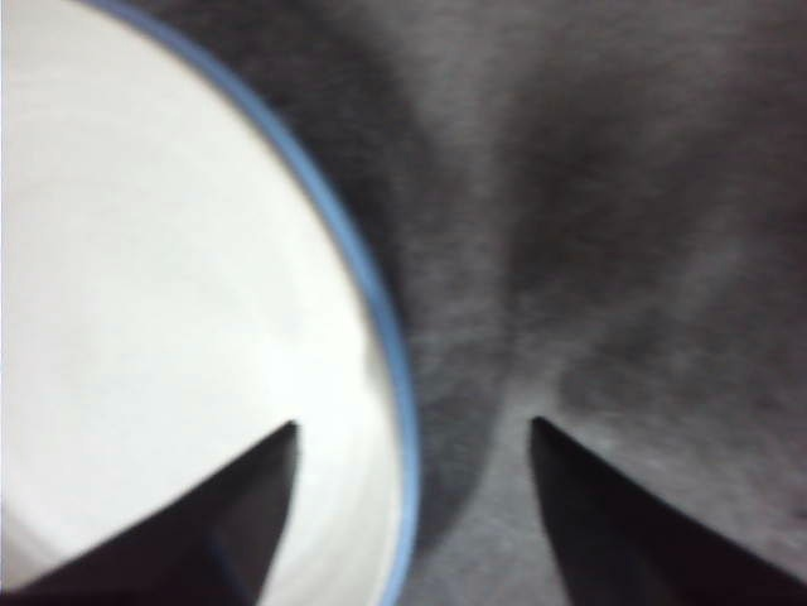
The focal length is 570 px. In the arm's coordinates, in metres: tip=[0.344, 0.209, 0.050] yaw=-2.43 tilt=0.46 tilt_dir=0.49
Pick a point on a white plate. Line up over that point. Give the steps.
White plate: pixel (189, 312)
Going straight down, the gripper lands at: (453, 400)
Gap right in the image ≈ -0.072 m
Gap up in the image ≈ 0.016 m
Image right, in the arm's axes = (cos(yaw), sin(yaw)) = (cos(-2.43), sin(-2.43)) = (-0.757, -0.653)
Image up, in the arm's axes = (-sin(yaw), cos(yaw)) = (0.653, -0.757)
Move = gap right * image right + gap up * image up = -0.072 * (-0.757, -0.653) + 0.016 * (0.653, -0.757) = (0.065, 0.035) m
Target = tip + move = (0.344, 0.209) + (0.065, 0.035) = (0.409, 0.244) m
Distance to move = sqrt(0.065^2 + 0.035^2) = 0.074 m
Lined up to begin with (within 0.02 m)? 0.074 >= 0.02, so no
